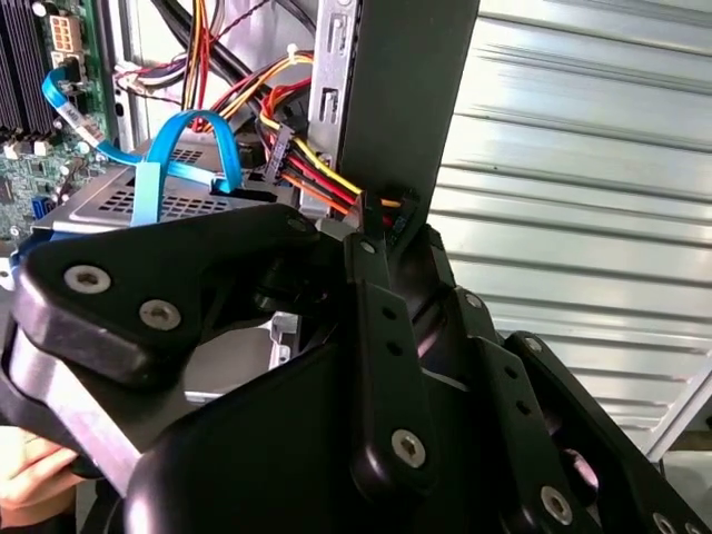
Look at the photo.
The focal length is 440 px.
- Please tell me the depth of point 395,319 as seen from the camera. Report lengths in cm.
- 9.3 cm
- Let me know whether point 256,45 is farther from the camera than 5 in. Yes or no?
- yes
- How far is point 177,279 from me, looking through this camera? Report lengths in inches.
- 3.1 in
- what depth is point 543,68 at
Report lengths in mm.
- 303 mm
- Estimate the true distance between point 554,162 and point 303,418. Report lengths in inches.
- 13.1 in
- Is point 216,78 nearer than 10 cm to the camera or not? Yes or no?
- no
